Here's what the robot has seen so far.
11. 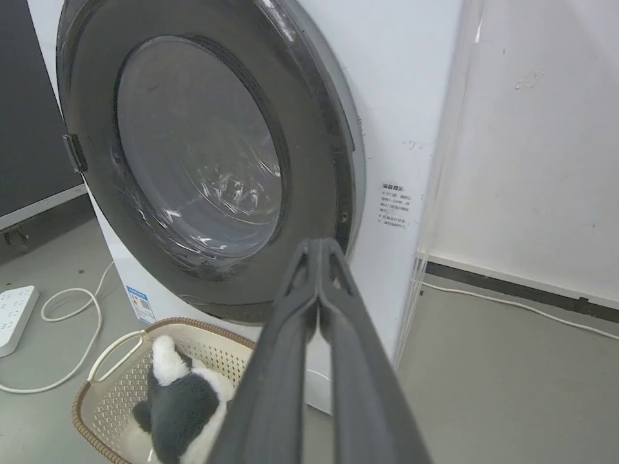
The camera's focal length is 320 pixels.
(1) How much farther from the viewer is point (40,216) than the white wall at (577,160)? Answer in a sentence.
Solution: Compared with the white wall at (577,160), point (40,216) is farther from the lens by 67.9 cm.
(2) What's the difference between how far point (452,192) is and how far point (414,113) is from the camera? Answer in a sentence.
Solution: Measured from the camera, point (452,192) sits behind point (414,113) by 53.8 cm.
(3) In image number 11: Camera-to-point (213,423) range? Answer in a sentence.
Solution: Seen from the camera, point (213,423) lies at a depth of 48.4 cm.
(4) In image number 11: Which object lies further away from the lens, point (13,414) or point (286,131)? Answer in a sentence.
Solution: Between point (13,414) and point (286,131), the greater distance from the camera belongs to point (13,414).
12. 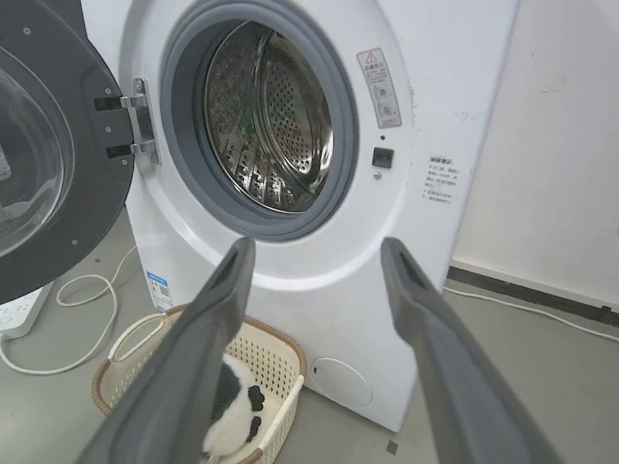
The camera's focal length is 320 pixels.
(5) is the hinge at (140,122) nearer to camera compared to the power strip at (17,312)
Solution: Yes
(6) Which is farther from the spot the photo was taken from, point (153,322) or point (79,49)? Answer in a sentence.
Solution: In terms of distance to the camera, between point (153,322) and point (79,49) the larger belongs to point (153,322).
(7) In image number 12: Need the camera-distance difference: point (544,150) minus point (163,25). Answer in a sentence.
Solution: Along the optical axis, point (544,150) lies beyond point (163,25) by 26.2 cm.
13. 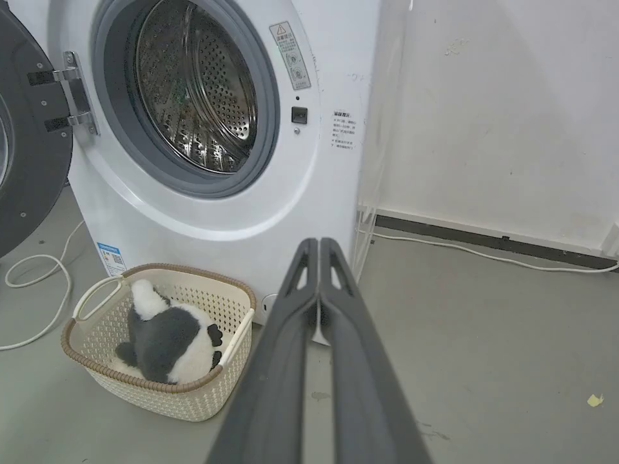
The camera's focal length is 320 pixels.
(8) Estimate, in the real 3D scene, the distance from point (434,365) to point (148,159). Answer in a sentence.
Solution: A straight line from point (434,365) to point (148,159) would be 69.8 cm long.
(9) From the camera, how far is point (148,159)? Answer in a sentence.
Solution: The camera sees point (148,159) at a depth of 58.2 cm.
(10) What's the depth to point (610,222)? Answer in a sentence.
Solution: From the viewpoint of this photo, point (610,222) is 83.3 cm away.
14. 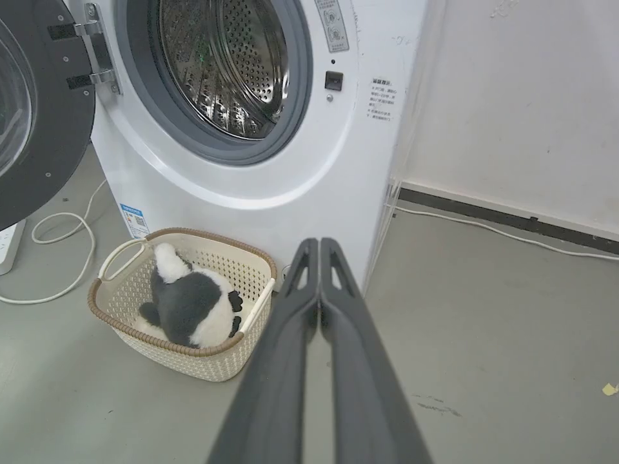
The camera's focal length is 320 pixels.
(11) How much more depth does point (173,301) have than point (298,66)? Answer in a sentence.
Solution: Point (173,301) sits deeper in the scene than point (298,66), by 16.7 cm.
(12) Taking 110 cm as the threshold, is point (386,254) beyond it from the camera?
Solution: No
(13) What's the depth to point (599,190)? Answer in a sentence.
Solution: The camera is separated from point (599,190) by 80.1 cm.
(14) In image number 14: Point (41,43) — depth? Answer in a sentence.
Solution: Point (41,43) has a depth from the camera of 44.4 cm.
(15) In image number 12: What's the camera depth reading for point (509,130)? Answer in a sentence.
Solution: Point (509,130) lies at roughly 71.5 cm from the camera.
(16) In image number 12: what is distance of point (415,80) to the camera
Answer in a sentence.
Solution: Point (415,80) is at a depth of 29.6 cm.
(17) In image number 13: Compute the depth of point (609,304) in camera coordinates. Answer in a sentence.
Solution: Point (609,304) is at a depth of 79.1 cm.
